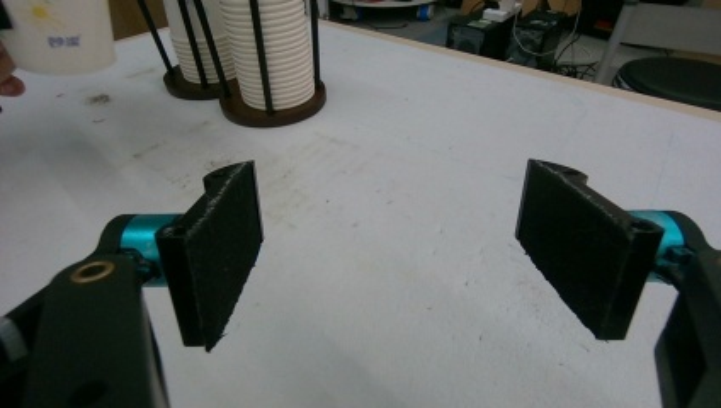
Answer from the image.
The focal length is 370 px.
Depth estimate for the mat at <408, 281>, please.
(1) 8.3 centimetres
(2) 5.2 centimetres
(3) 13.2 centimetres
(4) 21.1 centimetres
(4) 21.1 centimetres

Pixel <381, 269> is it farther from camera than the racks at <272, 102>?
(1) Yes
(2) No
(2) No

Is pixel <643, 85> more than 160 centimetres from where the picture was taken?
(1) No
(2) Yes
(1) No

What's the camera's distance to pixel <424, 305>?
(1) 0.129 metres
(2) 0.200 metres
(2) 0.200 metres

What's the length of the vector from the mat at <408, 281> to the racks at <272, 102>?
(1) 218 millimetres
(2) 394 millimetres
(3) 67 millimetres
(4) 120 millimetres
(1) 218 millimetres

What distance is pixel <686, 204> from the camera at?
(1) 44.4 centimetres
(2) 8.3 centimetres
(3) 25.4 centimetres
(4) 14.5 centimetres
(3) 25.4 centimetres

